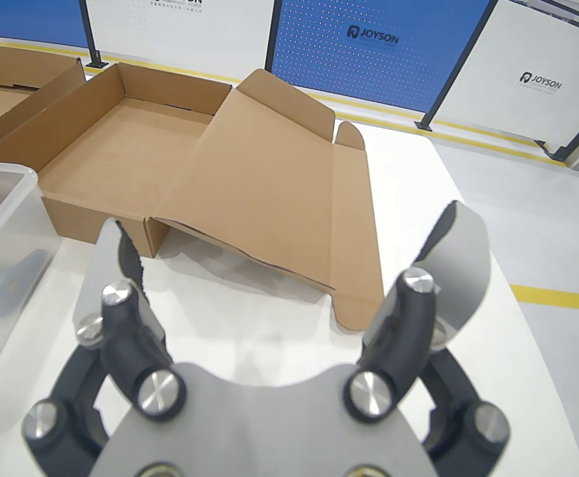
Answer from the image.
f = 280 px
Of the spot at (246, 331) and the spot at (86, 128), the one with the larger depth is the spot at (86, 128).
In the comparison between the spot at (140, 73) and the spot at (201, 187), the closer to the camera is the spot at (201, 187).
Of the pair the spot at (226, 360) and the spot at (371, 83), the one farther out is the spot at (371, 83).
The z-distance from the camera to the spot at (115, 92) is 44.2 centimetres.
